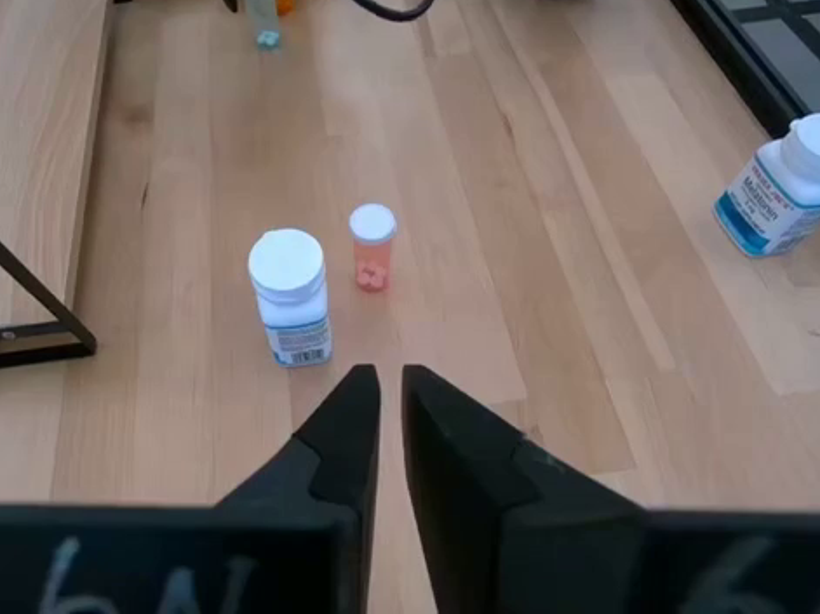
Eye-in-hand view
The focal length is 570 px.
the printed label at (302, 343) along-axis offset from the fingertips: 19.5cm
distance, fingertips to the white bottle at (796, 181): 35.3cm
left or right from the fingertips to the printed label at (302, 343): left
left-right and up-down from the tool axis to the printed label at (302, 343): left: 2.9cm, then down: 8.2cm
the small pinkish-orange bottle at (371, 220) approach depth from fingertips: 22.8cm
